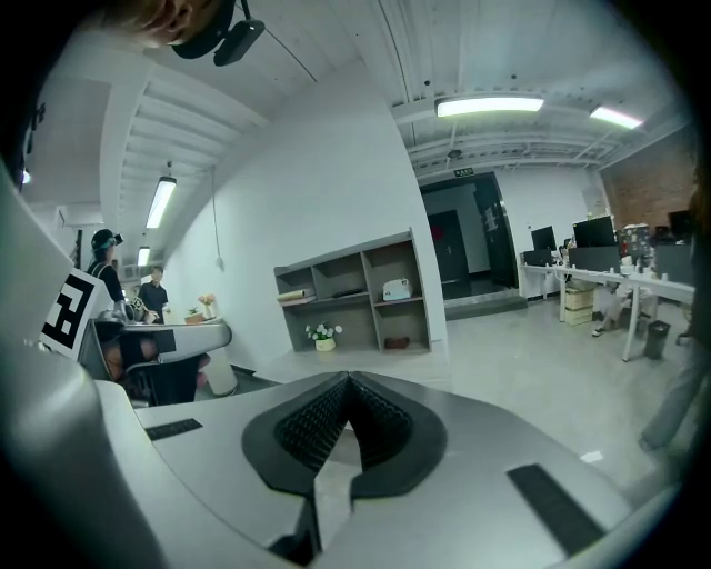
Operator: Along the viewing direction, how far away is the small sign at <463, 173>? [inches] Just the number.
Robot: 77.6
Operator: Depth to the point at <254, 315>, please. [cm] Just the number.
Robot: 130.0
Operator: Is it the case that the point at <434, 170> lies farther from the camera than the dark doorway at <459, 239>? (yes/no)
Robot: no
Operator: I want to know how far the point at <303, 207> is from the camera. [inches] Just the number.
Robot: 38.3
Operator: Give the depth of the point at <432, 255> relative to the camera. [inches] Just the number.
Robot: 30.0
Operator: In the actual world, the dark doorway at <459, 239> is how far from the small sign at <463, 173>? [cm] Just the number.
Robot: 217.7
